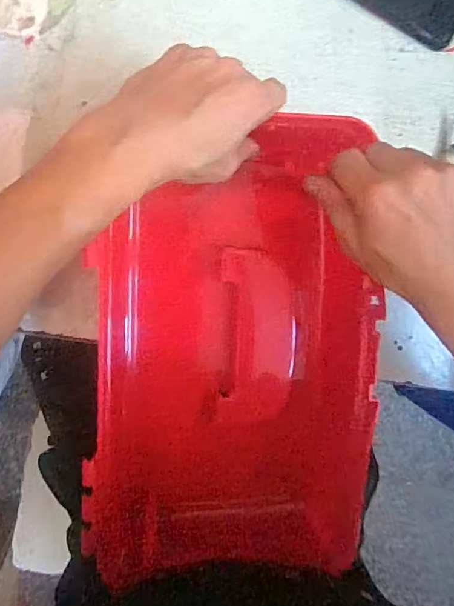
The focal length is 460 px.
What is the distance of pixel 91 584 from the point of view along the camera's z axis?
33.4 centimetres

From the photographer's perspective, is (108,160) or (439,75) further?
(439,75)

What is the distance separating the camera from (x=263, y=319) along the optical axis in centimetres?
41.0

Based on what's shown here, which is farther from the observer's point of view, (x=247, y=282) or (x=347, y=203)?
(x=247, y=282)

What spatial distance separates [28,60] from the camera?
34.3 centimetres

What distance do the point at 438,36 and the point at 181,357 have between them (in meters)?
0.36

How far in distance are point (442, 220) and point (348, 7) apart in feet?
0.76

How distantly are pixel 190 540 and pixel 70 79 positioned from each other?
0.37 metres

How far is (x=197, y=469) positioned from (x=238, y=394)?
68mm

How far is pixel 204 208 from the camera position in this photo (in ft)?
1.27

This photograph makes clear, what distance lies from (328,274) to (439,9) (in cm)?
24.9

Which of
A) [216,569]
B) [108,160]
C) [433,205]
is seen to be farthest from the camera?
[216,569]

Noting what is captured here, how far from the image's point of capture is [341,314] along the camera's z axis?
0.40 meters

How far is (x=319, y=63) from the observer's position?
1.268 ft

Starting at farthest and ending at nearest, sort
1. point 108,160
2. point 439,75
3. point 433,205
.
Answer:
1. point 439,75
2. point 433,205
3. point 108,160

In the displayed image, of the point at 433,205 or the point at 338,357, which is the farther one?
the point at 338,357

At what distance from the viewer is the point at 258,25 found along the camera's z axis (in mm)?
372

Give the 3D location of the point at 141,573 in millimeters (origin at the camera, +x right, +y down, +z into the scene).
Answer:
(-63, 195, 351)

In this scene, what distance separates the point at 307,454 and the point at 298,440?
0.01 meters

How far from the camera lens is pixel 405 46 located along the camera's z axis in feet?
1.31

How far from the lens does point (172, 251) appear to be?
389 mm

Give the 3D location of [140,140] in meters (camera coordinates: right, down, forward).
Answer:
(-0.049, -0.092, 0.252)

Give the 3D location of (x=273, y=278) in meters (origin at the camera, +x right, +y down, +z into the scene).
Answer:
(0.041, -0.022, 0.410)
